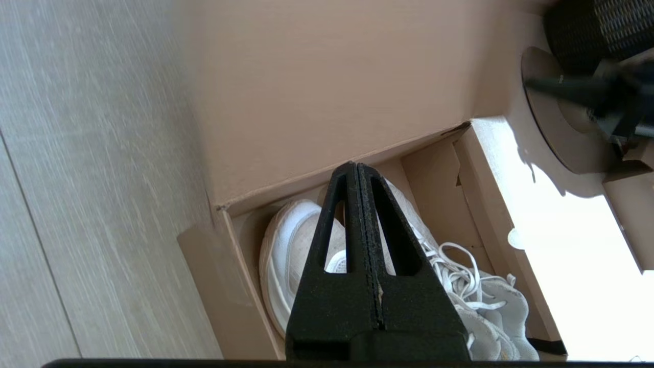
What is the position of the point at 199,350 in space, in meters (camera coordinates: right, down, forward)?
(-0.106, 0.136, 0.278)

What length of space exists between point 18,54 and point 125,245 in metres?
0.16

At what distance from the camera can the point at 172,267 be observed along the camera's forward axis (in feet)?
0.90

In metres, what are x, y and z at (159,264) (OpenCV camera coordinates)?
(-0.136, 0.061, 0.271)

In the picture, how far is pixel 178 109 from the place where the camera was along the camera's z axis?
0.29 metres

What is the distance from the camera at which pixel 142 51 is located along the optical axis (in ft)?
0.95

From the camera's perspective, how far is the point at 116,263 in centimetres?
25.3

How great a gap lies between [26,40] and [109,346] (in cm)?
23.8

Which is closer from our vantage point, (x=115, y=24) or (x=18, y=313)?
(x=18, y=313)

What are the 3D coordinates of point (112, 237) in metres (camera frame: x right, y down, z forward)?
(-0.164, 0.037, 0.253)

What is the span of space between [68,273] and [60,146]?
0.09 m

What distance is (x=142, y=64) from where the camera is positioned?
28.8cm

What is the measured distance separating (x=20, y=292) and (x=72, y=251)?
3.6 cm

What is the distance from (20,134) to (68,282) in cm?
11.0

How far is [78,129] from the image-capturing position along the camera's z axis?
0.25 m

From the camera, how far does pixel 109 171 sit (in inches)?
10.20

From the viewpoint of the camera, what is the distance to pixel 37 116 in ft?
0.79

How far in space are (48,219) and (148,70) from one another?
143 mm

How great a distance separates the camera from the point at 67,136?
0.25 m
